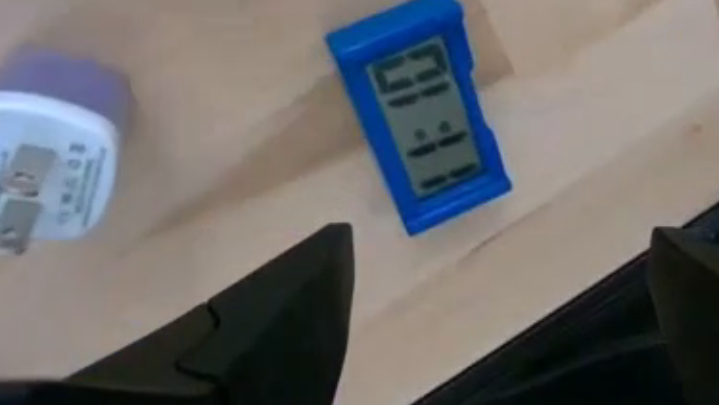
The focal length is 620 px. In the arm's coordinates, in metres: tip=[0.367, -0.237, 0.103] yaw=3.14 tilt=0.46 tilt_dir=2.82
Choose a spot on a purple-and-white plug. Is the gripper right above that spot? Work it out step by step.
Purple-and-white plug: pixel (31, 154)
Going straight down, the gripper lands at: (373, 115)
Error right in the image ≈ -0.073 m
Error up in the image ≈ 0.012 m (measured parallel to the ground, though from here the point appears below the landing spot)
Image right, in the arm's axes = (cos(yaw), sin(yaw)) = (cos(3.14), sin(3.14)) = (-1.000, 0.002)
Image up, in the arm's axes = (-sin(yaw), cos(yaw)) = (-0.002, -1.000)
Move = error right × image right + error up × image up = -0.073 × (-1.000, 0.002) + 0.012 × (-0.002, -1.000) = (0.073, -0.012) m
Goal = tip + move = (0.367, -0.237) + (0.073, -0.012) = (0.440, -0.249) m
Length of the move = √(0.073² + (-0.012)²) = 0.074 m
Lined up (within 0.02 m)? 0.074 ≥ 0.02, so no
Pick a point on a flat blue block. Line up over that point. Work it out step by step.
Flat blue block: pixel (420, 135)
Going straight down, the gripper lands at: (373, 115)
Error right in the image ≈ 0.013 m
Error up in the image ≈ -0.008 m
Image right, in the arm's axes = (cos(yaw), sin(yaw)) = (cos(3.14), sin(3.14)) = (-1.000, 0.002)
Image up, in the arm's axes = (-sin(yaw), cos(yaw)) = (-0.002, -1.000)
Move = error right × image right + error up × image up = 0.013 × (-1.000, 0.002) + (-0.008) × (-0.002, -1.000) = (-0.013, 0.008) m
Goal = tip + move = (0.367, -0.237) + (-0.013, 0.008) = (0.354, -0.229) m
Length of the move = √((-0.013)² + 0.008²) = 0.015 m
Lined up to begin with (within 0.02 m)? 0.015 < 0.02, so yes
